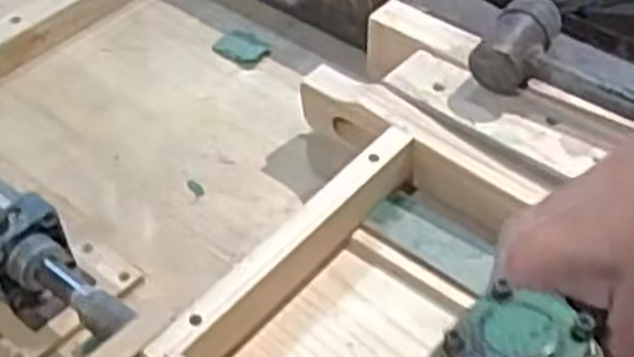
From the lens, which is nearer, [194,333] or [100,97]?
[194,333]

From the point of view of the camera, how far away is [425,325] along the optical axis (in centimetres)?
60.7

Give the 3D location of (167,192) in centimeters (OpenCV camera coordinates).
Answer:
(-12.7, 1.2, 73.0)

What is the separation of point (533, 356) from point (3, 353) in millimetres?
423

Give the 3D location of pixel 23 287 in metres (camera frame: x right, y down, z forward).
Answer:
(-0.212, 0.079, 0.616)

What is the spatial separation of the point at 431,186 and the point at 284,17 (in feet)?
0.97

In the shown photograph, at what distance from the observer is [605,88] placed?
64.5cm

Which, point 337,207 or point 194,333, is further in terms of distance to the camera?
point 337,207

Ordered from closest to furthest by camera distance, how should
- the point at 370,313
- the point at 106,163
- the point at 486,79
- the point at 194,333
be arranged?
the point at 194,333, the point at 370,313, the point at 486,79, the point at 106,163

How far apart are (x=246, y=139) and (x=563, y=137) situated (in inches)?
11.04

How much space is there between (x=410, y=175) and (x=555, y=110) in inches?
5.00

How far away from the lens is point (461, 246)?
0.64 metres

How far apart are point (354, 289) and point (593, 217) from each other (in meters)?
0.30

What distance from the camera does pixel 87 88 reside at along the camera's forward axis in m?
0.83

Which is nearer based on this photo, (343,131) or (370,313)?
(370,313)

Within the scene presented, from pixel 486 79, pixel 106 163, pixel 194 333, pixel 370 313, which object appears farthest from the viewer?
pixel 106 163

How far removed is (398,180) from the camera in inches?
26.38

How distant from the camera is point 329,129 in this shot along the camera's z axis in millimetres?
743

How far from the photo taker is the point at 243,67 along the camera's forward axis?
2.766 feet

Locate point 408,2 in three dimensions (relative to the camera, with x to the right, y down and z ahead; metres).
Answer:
(0.083, -0.157, 0.773)

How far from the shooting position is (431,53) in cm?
72.9

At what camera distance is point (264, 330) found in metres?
0.61

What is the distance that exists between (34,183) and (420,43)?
35.4cm
